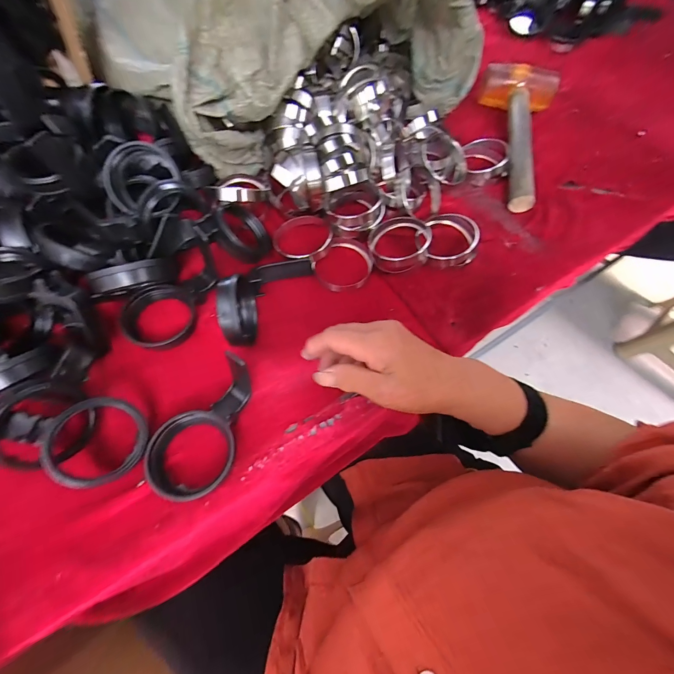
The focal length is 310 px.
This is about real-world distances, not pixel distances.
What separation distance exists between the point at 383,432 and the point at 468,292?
0.202 metres

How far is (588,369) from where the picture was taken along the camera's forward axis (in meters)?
1.092

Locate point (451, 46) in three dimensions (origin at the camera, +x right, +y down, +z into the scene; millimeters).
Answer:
(153, -390, 421)

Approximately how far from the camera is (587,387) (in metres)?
1.087

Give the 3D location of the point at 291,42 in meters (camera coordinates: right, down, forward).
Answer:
(-0.050, -0.325, 0.346)

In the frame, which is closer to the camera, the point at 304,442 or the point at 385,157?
the point at 304,442

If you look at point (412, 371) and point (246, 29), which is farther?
point (246, 29)

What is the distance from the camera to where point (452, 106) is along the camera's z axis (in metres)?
0.479

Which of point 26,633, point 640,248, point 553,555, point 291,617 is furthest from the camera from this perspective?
point 640,248

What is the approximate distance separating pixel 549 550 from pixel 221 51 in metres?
0.516

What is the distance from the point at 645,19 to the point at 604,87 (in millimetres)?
213

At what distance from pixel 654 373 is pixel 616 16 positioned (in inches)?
40.45

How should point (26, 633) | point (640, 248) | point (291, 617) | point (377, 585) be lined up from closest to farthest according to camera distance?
point (377, 585)
point (26, 633)
point (291, 617)
point (640, 248)

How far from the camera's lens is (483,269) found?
1.288 feet

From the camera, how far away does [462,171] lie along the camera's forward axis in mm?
443

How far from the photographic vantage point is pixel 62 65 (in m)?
0.381

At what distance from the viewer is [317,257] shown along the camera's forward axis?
378 mm

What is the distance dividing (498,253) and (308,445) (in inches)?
13.10

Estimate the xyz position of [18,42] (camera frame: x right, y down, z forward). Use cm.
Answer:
(-47.6, -44.0, 46.8)

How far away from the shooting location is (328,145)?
369mm

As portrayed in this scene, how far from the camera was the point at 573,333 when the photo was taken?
1112mm

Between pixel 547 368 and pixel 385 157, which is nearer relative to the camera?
pixel 385 157

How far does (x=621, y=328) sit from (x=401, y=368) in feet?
4.686
